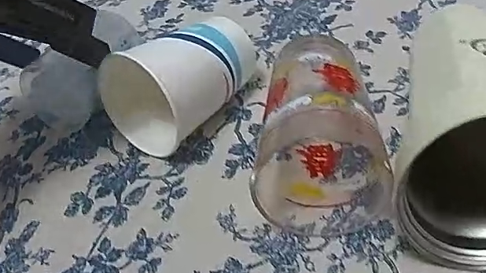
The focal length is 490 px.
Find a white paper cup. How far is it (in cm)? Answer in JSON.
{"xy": [161, 88], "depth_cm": 25.8}
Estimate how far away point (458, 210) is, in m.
0.210
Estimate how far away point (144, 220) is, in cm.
26.7
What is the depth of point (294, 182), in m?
0.261
